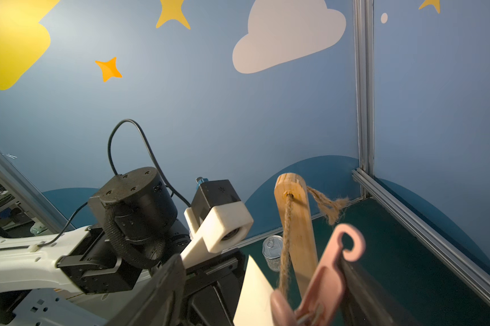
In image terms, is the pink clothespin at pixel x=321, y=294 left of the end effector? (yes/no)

No.

